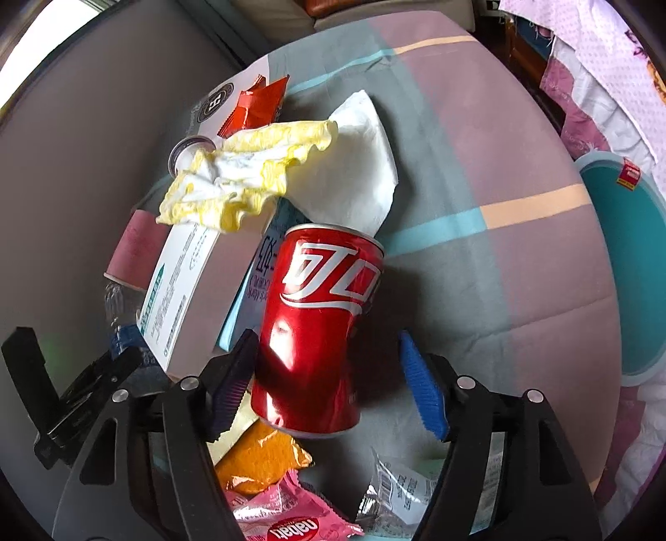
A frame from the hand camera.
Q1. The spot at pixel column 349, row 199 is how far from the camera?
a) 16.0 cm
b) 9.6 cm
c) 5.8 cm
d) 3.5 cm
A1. a) 16.0 cm

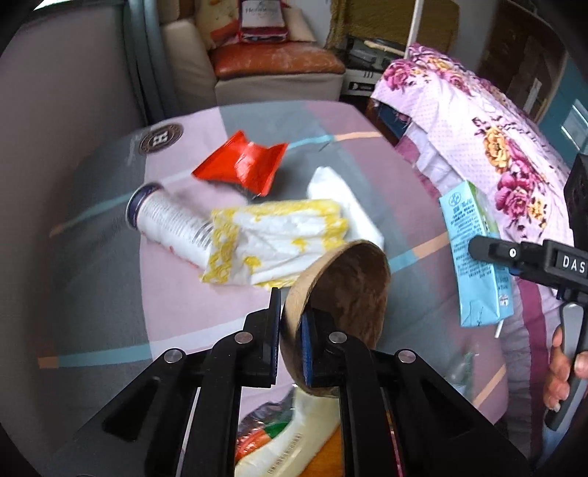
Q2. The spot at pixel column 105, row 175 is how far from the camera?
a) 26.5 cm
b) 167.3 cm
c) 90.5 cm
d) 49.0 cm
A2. a) 26.5 cm

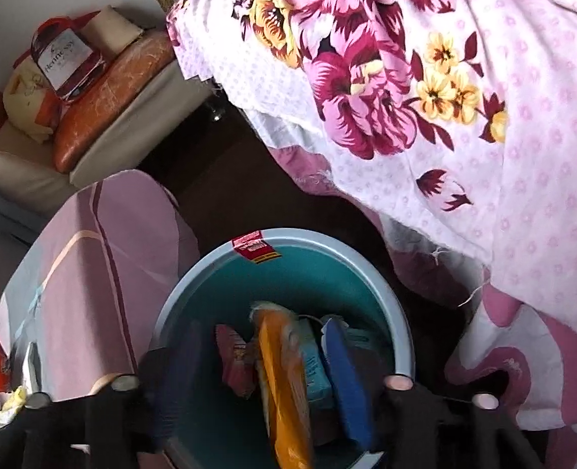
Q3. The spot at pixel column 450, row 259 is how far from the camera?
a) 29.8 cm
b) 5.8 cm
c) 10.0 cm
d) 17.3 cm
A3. a) 29.8 cm

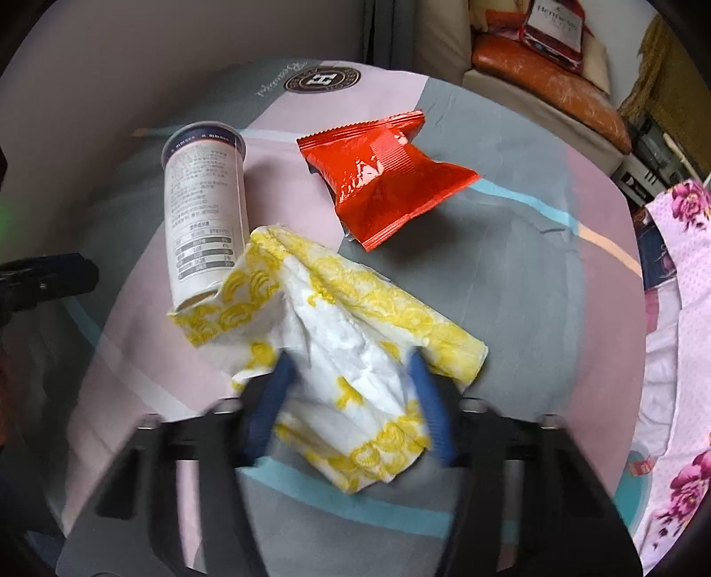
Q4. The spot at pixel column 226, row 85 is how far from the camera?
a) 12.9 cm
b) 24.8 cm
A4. b) 24.8 cm

